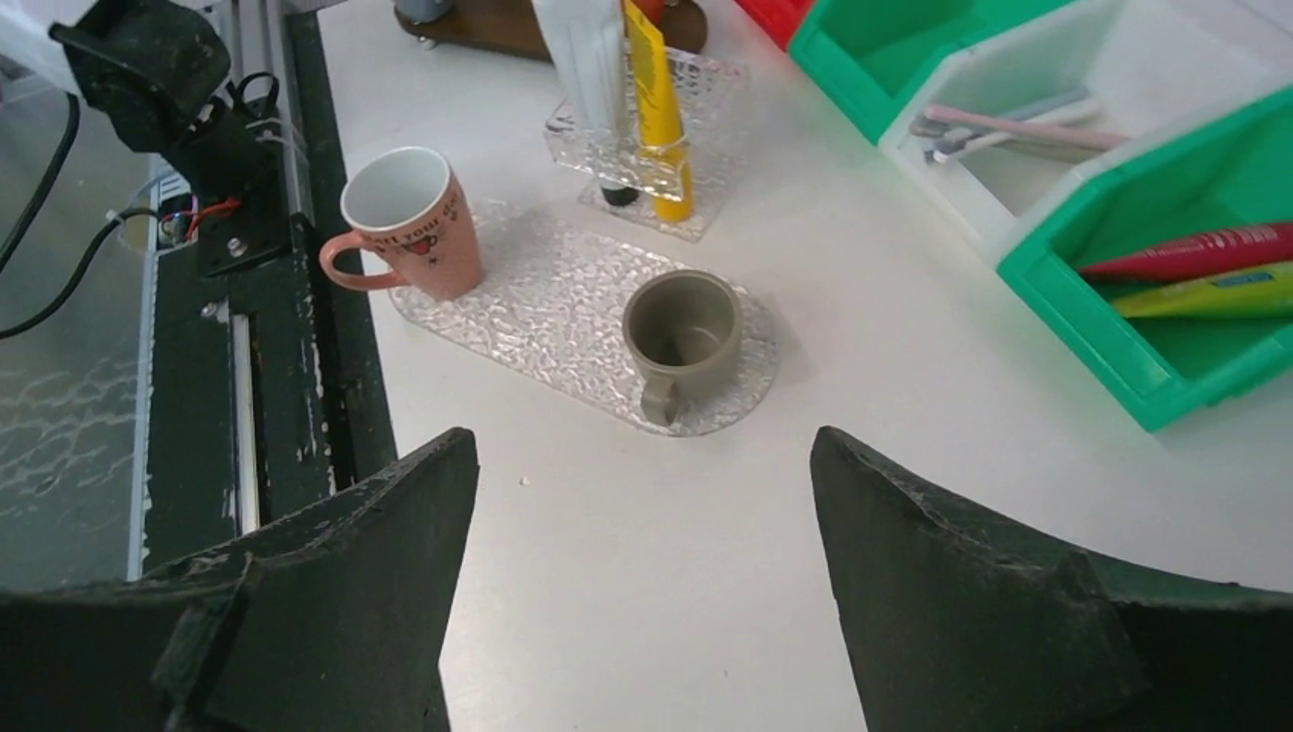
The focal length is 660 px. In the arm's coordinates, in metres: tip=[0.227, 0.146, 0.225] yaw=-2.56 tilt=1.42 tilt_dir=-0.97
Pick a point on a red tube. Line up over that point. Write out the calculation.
Red tube: pixel (1191, 258)
Where the gripper would land: (715, 610)
Gap right in the picture ~ 0.277 m
Gap up in the picture ~ 0.172 m
Picture right, in the arm's axes = (cos(yaw), sin(yaw)) = (cos(-2.56), sin(-2.56)) = (-0.836, -0.549)
Picture up, in the arm's axes = (-sin(yaw), cos(yaw)) = (0.549, -0.836)
Move = gap right * picture right + gap up * picture up = 0.277 * (-0.836, -0.549) + 0.172 * (0.549, -0.836) = (-0.137, -0.296) m
Target = tip + move = (0.227, 0.146) + (-0.137, -0.296) = (0.090, -0.150) m
Length of the move = sqrt((-0.137)**2 + (-0.296)**2) = 0.326 m
Lined up to begin with (within 0.02 m)? 0.326 >= 0.02, so no
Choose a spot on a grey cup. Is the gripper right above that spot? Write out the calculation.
Grey cup: pixel (685, 324)
Where the gripper would land: (715, 610)
Gap right in the picture ~ -0.009 m
Gap up in the picture ~ 0.164 m
Picture right, in the arm's axes = (cos(yaw), sin(yaw)) = (cos(-2.56), sin(-2.56)) = (-0.836, -0.549)
Picture up, in the arm's axes = (-sin(yaw), cos(yaw)) = (0.549, -0.836)
Move = gap right * picture right + gap up * picture up = -0.009 * (-0.836, -0.549) + 0.164 * (0.549, -0.836) = (0.098, -0.132) m
Target = tip + move = (0.227, 0.146) + (0.098, -0.132) = (0.325, 0.014) m
Length of the move = sqrt(0.098**2 + (-0.132)**2) = 0.164 m
Lined up (within 0.02 m)? 0.164 >= 0.02, so no
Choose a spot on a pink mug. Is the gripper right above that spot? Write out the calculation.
Pink mug: pixel (424, 250)
Where the gripper would land: (715, 610)
Gap right in the picture ~ -0.160 m
Gap up in the picture ~ 0.200 m
Picture right, in the arm's axes = (cos(yaw), sin(yaw)) = (cos(-2.56), sin(-2.56)) = (-0.836, -0.549)
Picture up, in the arm's axes = (-sin(yaw), cos(yaw)) = (0.549, -0.836)
Move = gap right * picture right + gap up * picture up = -0.160 * (-0.836, -0.549) + 0.200 * (0.549, -0.836) = (0.244, -0.079) m
Target = tip + move = (0.227, 0.146) + (0.244, -0.079) = (0.471, 0.067) m
Length of the move = sqrt(0.244**2 + (-0.079)**2) = 0.256 m
Lined up (within 0.02 m)? 0.256 >= 0.02, so no
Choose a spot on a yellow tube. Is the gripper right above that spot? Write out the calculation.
Yellow tube: pixel (653, 83)
Where the gripper would land: (715, 610)
Gap right in the picture ~ -0.012 m
Gap up in the picture ~ 0.259 m
Picture right, in the arm's axes = (cos(yaw), sin(yaw)) = (cos(-2.56), sin(-2.56)) = (-0.836, -0.549)
Picture up, in the arm's axes = (-sin(yaw), cos(yaw)) = (0.549, -0.836)
Move = gap right * picture right + gap up * picture up = -0.012 * (-0.836, -0.549) + 0.259 * (0.549, -0.836) = (0.152, -0.210) m
Target = tip + move = (0.227, 0.146) + (0.152, -0.210) = (0.379, -0.064) m
Length of the move = sqrt(0.152**2 + (-0.210)**2) = 0.259 m
Lined up (within 0.02 m)? 0.259 >= 0.02, so no
